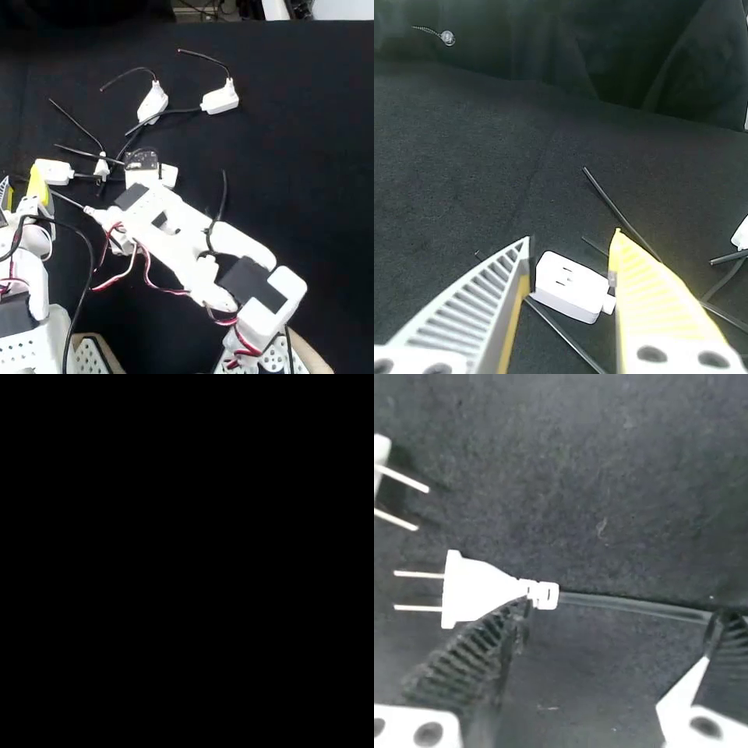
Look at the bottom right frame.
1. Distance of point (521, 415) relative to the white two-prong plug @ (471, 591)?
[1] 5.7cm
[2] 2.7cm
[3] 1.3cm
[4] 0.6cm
1
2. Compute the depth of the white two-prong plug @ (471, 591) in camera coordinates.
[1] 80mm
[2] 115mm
2
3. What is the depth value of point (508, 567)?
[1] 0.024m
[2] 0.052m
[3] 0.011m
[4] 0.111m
4
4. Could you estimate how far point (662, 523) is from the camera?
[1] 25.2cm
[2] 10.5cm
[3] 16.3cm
2
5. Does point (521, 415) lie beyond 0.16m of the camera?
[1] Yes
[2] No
2
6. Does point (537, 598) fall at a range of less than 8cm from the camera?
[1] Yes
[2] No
2
